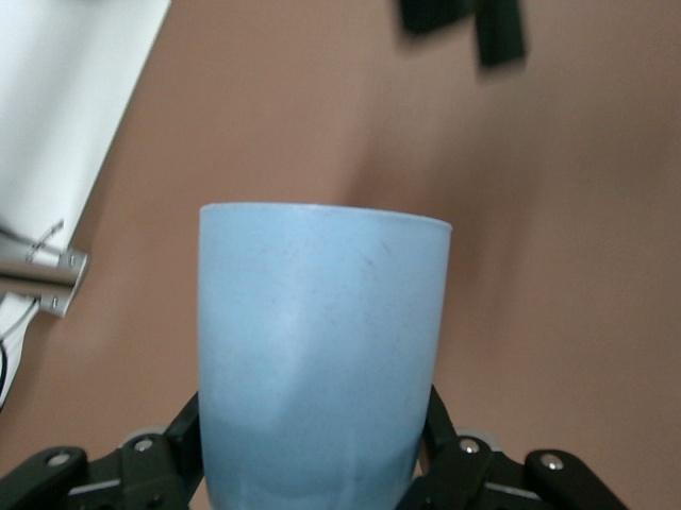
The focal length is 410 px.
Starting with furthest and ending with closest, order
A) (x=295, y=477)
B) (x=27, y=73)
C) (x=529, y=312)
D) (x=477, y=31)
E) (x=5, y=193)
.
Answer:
(x=27, y=73) > (x=5, y=193) > (x=529, y=312) > (x=477, y=31) > (x=295, y=477)

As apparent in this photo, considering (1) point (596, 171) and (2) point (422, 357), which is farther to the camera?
(1) point (596, 171)

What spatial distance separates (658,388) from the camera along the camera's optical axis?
0.41 meters

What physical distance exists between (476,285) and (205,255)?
394 millimetres

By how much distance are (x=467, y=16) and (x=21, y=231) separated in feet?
1.97

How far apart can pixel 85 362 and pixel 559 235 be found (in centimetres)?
58.0

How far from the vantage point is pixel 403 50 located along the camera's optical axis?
515 mm

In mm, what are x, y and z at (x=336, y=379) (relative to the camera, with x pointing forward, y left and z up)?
(100, 2, -29)

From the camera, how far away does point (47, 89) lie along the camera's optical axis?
1.916 ft

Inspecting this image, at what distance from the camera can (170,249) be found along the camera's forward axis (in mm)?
515

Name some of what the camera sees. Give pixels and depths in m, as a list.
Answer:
- cup (325, 352): 0.098 m

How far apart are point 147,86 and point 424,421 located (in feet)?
1.97

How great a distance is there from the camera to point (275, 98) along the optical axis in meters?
0.53

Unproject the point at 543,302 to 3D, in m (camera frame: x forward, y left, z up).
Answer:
(0.443, -0.215, -0.046)

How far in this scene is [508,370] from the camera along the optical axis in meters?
0.44

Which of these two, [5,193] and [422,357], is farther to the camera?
[5,193]

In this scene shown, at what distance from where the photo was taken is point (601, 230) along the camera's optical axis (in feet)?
1.46

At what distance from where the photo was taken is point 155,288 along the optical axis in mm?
509
